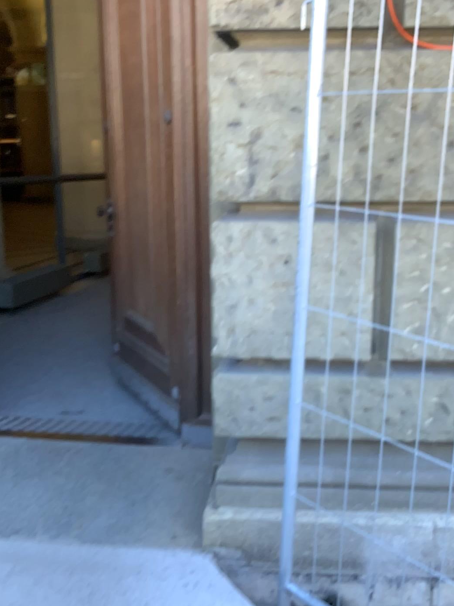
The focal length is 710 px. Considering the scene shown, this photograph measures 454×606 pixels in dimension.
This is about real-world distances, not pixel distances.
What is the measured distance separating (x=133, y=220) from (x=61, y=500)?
1.59 meters

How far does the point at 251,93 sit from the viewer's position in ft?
7.03

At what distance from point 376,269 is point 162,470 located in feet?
4.38

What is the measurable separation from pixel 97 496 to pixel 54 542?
322 millimetres

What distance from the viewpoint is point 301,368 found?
2.22m

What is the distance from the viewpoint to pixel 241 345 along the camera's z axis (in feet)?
7.58

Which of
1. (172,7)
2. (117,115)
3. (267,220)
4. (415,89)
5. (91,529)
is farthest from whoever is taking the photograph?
(117,115)

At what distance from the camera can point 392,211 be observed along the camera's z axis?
85.2 inches

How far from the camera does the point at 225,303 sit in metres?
2.29

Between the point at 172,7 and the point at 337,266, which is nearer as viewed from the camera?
the point at 337,266

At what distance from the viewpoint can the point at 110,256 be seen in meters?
4.05

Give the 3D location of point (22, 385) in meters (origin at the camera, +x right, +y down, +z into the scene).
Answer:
(-1.22, 0.49, 4.29)

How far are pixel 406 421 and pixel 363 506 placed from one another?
1.08 feet

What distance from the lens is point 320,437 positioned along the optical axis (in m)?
2.42

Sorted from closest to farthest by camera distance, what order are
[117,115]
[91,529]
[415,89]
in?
[415,89] → [91,529] → [117,115]

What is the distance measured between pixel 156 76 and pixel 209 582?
2.11m

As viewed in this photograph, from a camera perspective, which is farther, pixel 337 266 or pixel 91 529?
pixel 91 529

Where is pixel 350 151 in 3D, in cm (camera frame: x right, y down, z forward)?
(38, -46, 215)

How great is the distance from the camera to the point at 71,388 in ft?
13.8

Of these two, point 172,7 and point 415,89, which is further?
point 172,7

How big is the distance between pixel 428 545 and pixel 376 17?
1629 mm

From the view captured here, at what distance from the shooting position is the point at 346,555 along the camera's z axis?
2.39 metres

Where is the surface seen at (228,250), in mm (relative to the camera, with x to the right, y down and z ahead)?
(6, -167, 2249)
